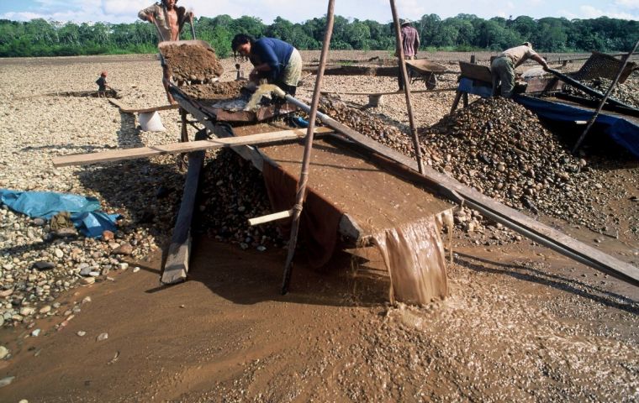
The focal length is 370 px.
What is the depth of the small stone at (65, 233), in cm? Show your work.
Edges: (56, 233), (77, 233)
Physical size: about 24.1 cm
Size in the image = 77 - 56 = 21 px
Depth = focal length * physical size / size in the image = 370 * 24.1 / 21 = 424.6 cm
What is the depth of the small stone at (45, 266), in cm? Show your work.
Edges: (32, 266), (55, 266)
Physical size: about 22.8 cm
Size in the image = 55 - 32 = 23 px
Depth = focal length * physical size / size in the image = 370 * 22.8 / 23 = 366.8 cm
